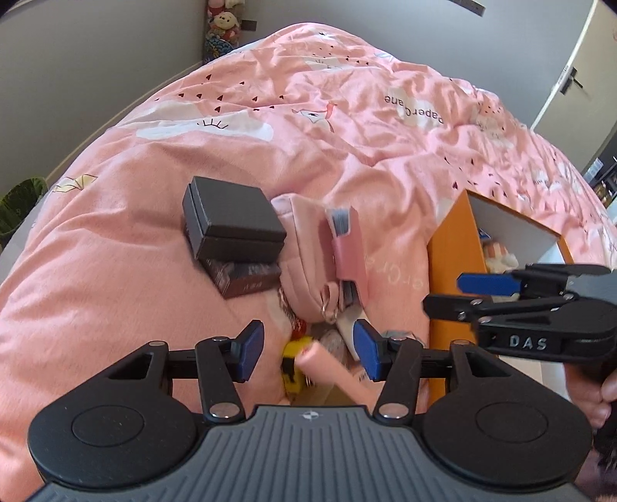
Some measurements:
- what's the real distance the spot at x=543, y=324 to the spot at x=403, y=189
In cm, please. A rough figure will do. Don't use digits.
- Thirty-three centimetres.
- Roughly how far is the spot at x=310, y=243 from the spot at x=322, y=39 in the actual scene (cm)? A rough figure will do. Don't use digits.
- Ninety-nine centimetres.
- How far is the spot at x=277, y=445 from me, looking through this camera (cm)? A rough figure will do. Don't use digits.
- Five centimetres.
